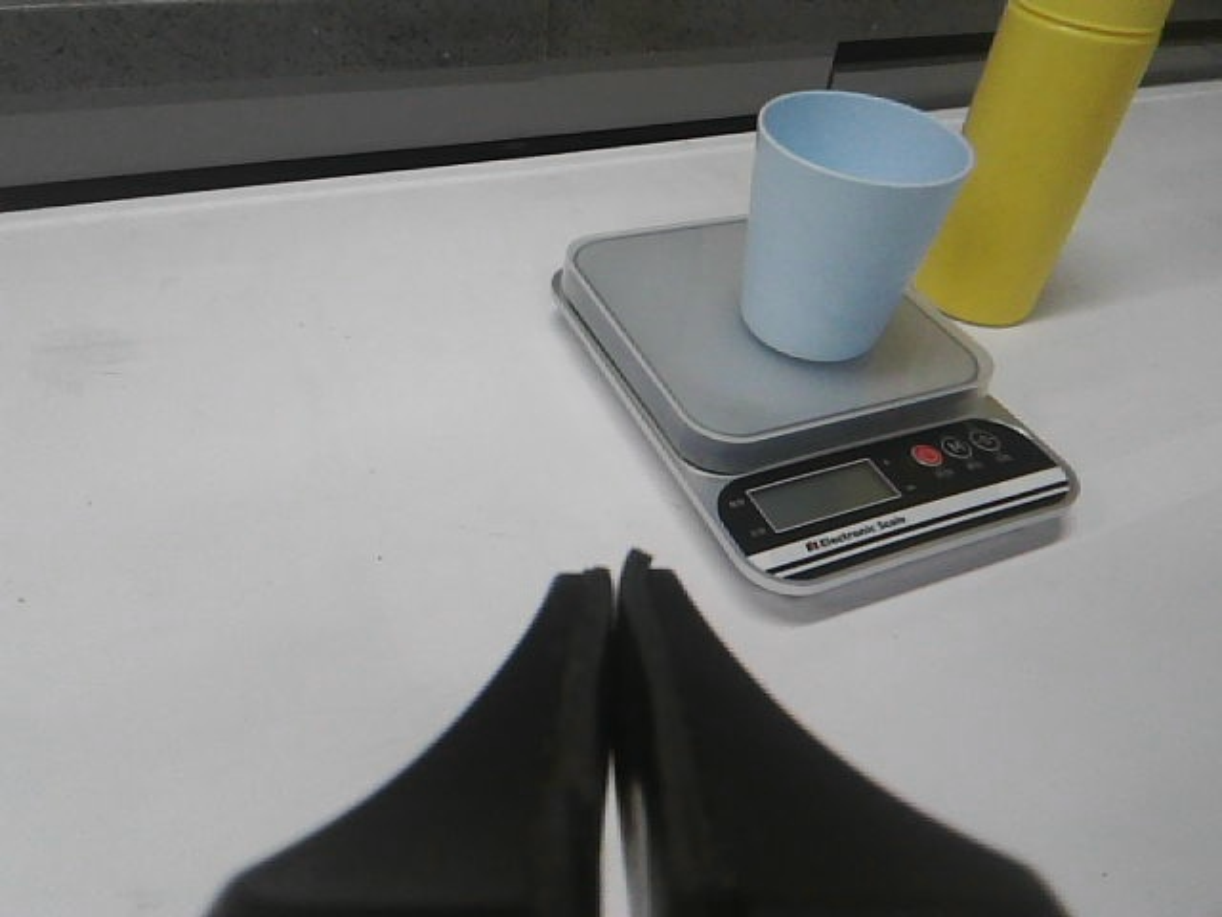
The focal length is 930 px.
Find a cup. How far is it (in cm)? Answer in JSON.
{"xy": [888, 199], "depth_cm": 30.9}
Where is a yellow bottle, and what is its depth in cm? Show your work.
Location: (1066, 65)
Endpoints: (968, 118), (1094, 172)
Apparent size = √((1094 − 968)² + (172 − 118)²) = 137 px
True size ≈ 6.0 cm
Distance from the camera = focal length × true size / apparent size = 930 × 6.0 / 137 = 40.7 cm
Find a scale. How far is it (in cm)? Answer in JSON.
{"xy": [829, 472], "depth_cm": 34.7}
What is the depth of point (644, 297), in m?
0.397
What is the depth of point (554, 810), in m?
0.066
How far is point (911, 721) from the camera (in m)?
0.296
